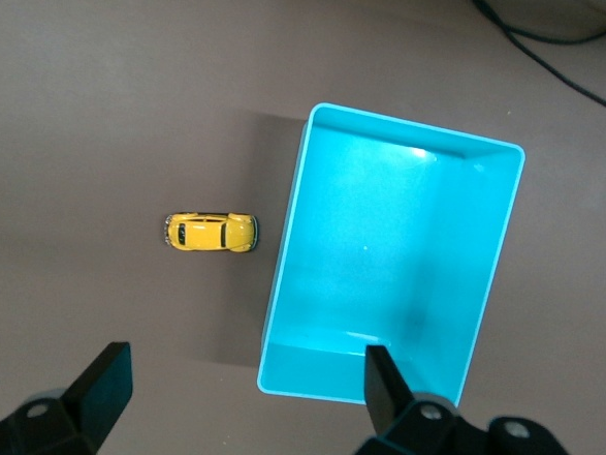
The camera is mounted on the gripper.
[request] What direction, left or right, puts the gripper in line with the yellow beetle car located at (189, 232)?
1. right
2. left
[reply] 2
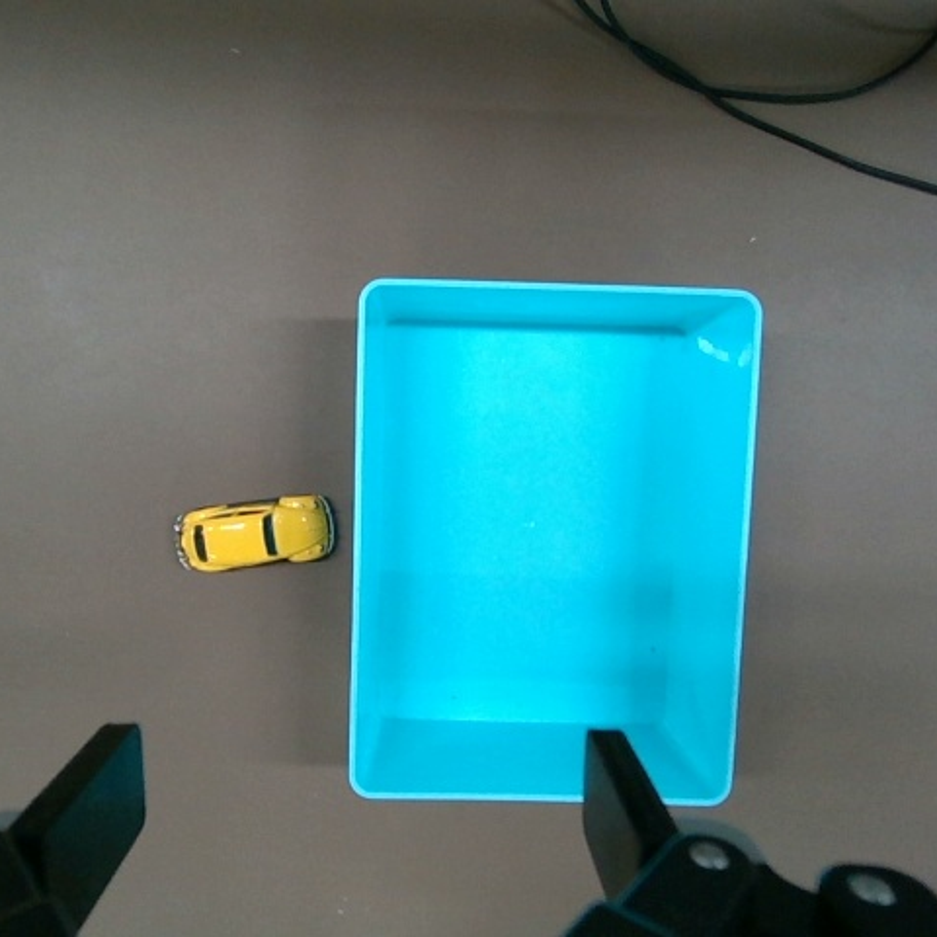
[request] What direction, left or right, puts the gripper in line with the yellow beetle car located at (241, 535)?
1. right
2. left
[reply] 2
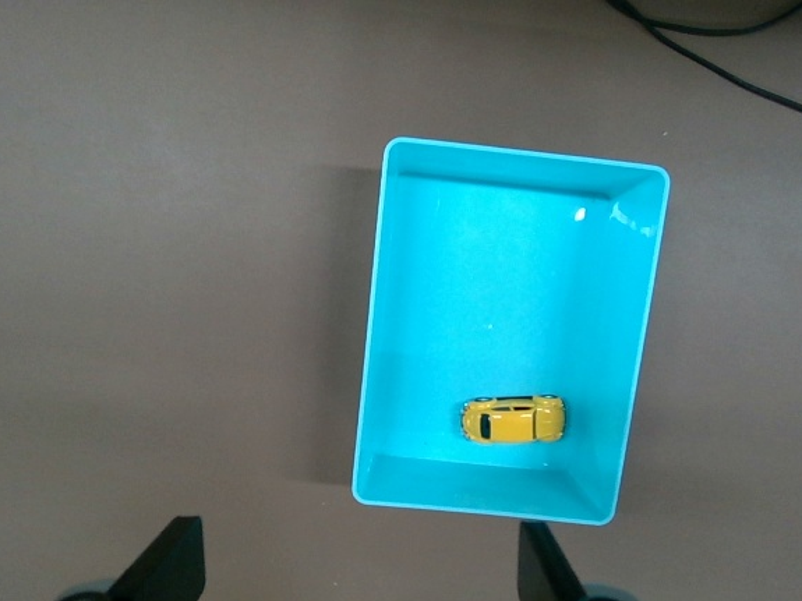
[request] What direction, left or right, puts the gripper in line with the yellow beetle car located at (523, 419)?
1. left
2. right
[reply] 2
